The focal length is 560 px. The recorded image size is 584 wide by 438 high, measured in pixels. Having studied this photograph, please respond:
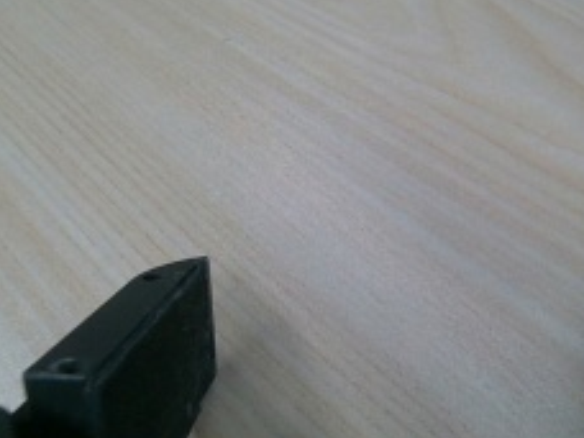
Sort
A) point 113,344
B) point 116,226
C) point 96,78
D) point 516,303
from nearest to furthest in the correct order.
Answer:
point 113,344 → point 516,303 → point 116,226 → point 96,78

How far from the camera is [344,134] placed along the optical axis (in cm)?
13.0

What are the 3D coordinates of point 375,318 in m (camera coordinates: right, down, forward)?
(0.016, 0.019, 0.105)

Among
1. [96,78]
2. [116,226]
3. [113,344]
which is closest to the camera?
[113,344]

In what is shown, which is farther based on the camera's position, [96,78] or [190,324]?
[96,78]

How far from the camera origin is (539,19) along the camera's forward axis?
14.2cm

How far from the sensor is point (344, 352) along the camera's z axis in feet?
0.335

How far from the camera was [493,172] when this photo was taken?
119 millimetres

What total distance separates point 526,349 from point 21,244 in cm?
10.4

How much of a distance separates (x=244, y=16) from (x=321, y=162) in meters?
0.054

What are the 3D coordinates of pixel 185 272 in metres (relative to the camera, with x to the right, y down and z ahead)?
(-0.015, 0.008, 0.085)

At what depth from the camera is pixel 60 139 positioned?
0.458 ft

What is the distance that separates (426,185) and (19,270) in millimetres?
86

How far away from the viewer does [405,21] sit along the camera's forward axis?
148mm

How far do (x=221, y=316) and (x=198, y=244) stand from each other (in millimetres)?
17

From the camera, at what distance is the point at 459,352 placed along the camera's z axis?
0.325 feet

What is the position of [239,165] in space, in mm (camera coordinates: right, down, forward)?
(-11, -12, 129)

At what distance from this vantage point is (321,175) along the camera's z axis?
0.409ft

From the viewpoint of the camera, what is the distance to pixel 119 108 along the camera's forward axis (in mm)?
143

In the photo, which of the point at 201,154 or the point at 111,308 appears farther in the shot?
the point at 201,154

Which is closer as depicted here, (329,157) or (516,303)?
(516,303)

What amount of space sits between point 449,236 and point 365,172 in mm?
24
